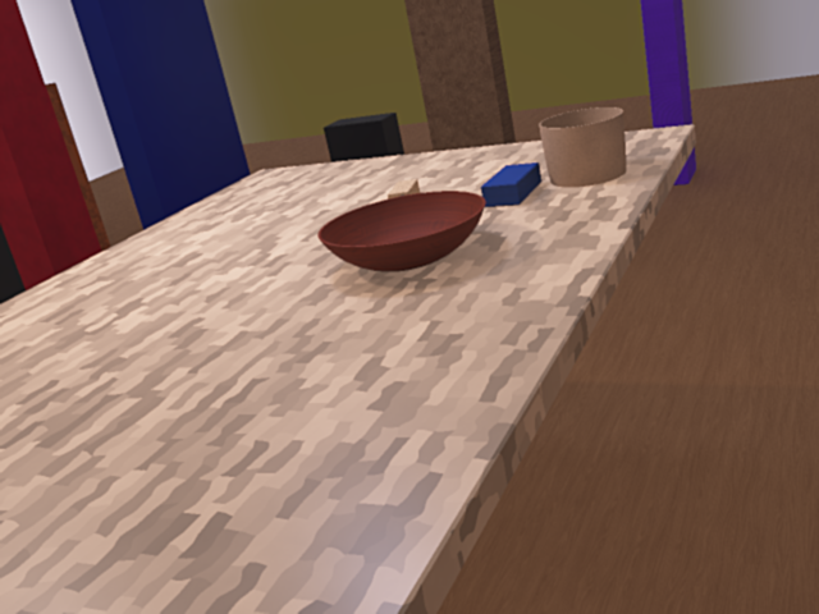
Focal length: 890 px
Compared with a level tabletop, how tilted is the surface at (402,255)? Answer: 53°
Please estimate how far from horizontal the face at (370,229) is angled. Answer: 46°
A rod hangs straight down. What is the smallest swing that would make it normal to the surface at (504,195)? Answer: 90°
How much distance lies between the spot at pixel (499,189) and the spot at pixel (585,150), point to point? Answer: 4.4 inches
